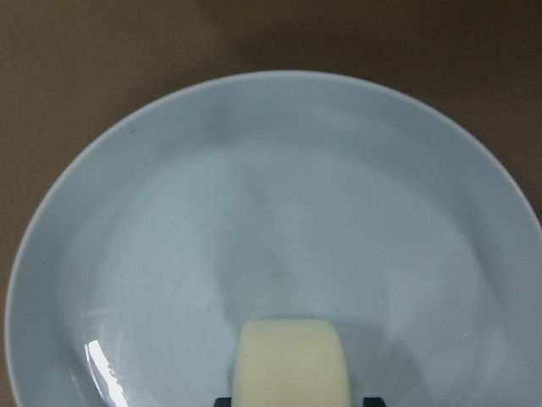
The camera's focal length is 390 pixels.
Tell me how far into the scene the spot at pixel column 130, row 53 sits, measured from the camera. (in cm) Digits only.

13.4

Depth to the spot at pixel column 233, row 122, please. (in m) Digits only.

0.130

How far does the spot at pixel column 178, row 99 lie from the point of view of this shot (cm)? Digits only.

11.6

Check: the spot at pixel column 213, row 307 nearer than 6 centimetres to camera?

no

